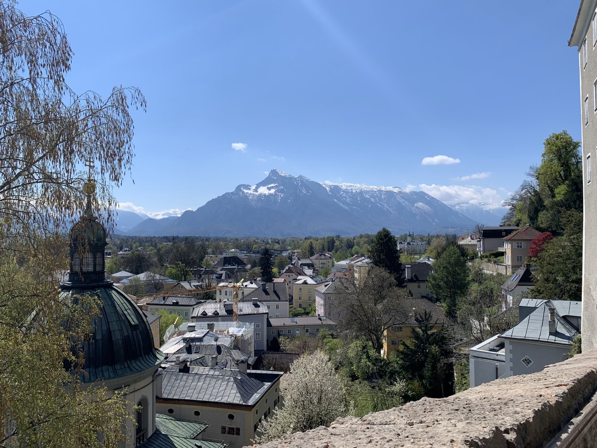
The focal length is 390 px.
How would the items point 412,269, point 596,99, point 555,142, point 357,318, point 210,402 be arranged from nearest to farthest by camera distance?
point 596,99
point 210,402
point 357,318
point 555,142
point 412,269

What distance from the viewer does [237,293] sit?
6925 cm

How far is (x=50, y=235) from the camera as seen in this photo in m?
5.01

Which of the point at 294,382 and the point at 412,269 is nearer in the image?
the point at 294,382

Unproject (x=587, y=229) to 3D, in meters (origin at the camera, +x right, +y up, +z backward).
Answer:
(10.45, -0.21, -14.02)

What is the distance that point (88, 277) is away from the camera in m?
11.5

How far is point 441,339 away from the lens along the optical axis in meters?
29.5

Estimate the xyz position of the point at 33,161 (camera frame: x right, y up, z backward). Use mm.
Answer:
(-3396, 802, -4969)

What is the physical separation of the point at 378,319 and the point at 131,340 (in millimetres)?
25606

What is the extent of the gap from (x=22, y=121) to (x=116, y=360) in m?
8.07

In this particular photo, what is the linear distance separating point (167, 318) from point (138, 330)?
43.7 m

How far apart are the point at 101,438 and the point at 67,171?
215 inches

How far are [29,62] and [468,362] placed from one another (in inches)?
1100

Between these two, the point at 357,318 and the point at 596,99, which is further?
the point at 357,318

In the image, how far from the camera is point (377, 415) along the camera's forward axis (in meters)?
4.39

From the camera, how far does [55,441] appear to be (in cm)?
495

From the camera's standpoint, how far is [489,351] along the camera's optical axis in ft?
64.6

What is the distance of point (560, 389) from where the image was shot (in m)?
4.76

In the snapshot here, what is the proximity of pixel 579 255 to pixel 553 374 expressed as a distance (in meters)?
26.0

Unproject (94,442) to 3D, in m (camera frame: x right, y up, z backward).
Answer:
(-2.83, -3.02, -5.37)

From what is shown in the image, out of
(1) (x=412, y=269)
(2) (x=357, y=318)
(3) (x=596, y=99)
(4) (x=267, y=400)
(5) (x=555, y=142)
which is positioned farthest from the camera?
(1) (x=412, y=269)

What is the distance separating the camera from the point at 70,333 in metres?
5.44
